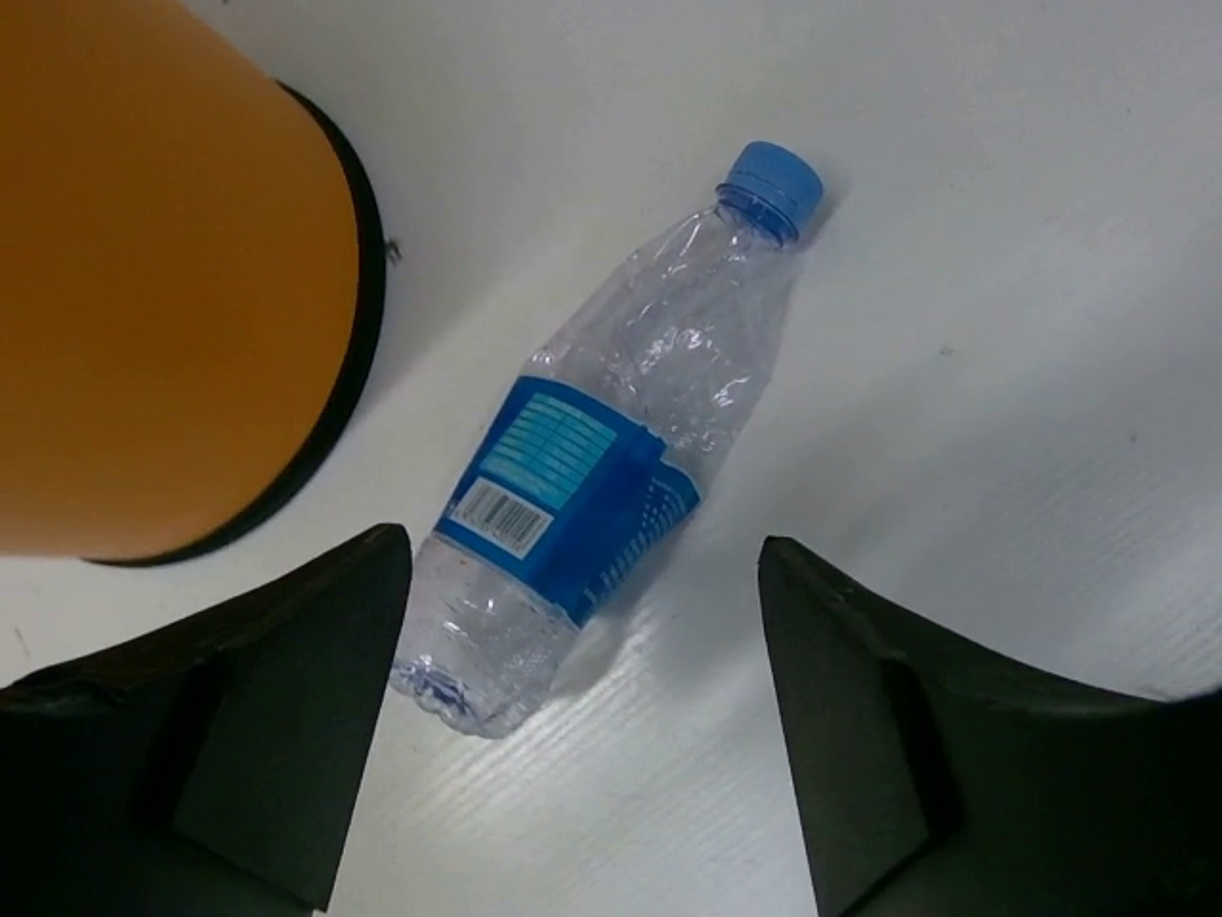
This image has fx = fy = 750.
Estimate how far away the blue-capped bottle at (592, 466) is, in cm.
23.7
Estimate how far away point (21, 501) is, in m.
0.224
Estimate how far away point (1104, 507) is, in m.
0.235
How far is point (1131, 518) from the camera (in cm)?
23.3
